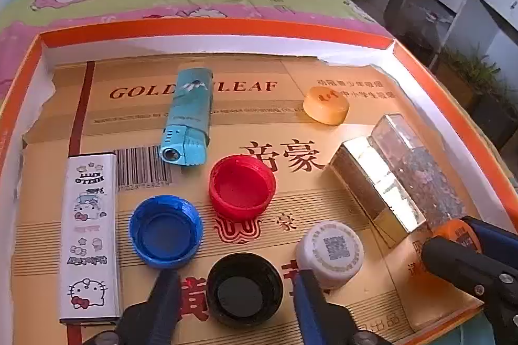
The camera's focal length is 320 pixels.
1. what's the real distance the black cap seen at (244, 284) to the blue cap seen at (165, 228)
In centimeters, please. Number only.
4.0
2. the black cap seen at (244, 284), width
In centimeters, please. Number only.
3.0
3. Distance of the white cap seen at (331, 249) from the lens, in centimeters? Number only.
13.4
4. How far does the camera sit from the blue cap seen at (165, 228), in centimeters? Number only.
13.4
5. The blue lighter — depth, in centimeters? Number only.
14.7
